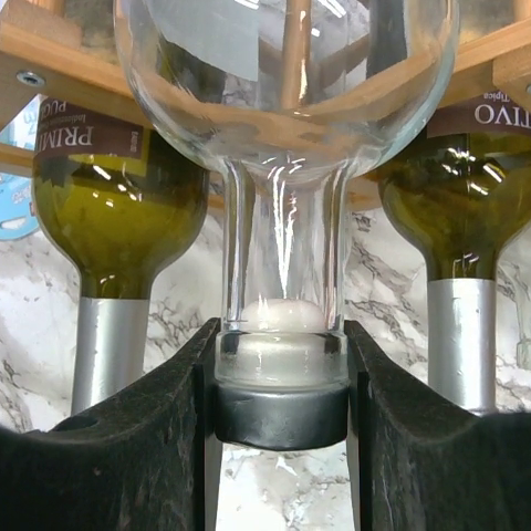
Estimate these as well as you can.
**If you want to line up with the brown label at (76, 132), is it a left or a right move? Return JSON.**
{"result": "left"}

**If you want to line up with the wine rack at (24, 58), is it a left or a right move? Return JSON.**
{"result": "left"}

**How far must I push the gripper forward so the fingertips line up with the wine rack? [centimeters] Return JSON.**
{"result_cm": 5.1}

